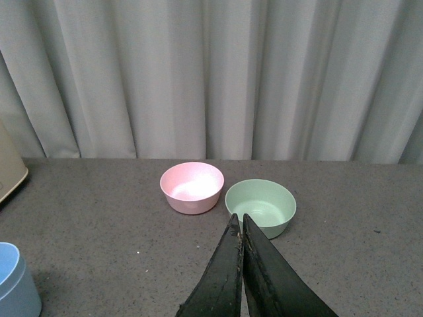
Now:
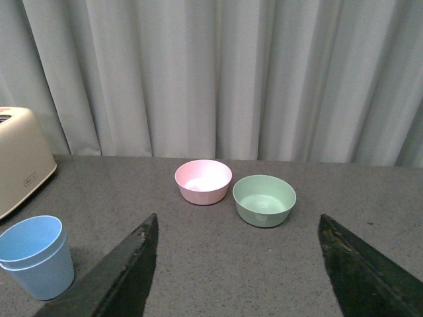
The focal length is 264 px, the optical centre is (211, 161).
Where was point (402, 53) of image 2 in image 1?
[410, 40]
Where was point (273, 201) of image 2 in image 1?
[270, 208]
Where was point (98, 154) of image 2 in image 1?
[77, 156]
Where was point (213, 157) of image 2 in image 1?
[204, 157]
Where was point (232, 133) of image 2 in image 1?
[223, 131]
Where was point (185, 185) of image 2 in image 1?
[171, 193]
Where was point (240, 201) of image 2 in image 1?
[233, 210]
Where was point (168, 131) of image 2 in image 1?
[153, 130]
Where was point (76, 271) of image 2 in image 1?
[45, 302]
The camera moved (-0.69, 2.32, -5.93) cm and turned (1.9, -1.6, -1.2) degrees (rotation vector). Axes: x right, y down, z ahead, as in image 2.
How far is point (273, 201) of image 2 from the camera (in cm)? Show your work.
In image 1: (270, 208)
Lens distortion: small
With the camera's turn undone = (270, 208) rotated by (-1.9, 1.6, 1.2) degrees = (277, 219)
Disparity in y = 219 - 201 = 18 px
Pixels from centre = 219 - 161 = 58 px
Depth = (focal length × move down - pixels from centre × move ahead) / disparity = (264 × 2.32 - 58 × (-5.93)) / 18 = (612.48 - (-343.94)) / 18 = 956.42 / 18 = 53.1 cm
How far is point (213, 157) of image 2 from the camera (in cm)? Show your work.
In image 1: (204, 157)
Lens distortion: small
With the camera's turn undone = (204, 157) rotated by (-1.9, 1.6, 1.2) degrees = (211, 166)
Disparity in y = 166 - 157 = 9 px, too small to triangulate
Estimated depth ≈ 72.9 cm
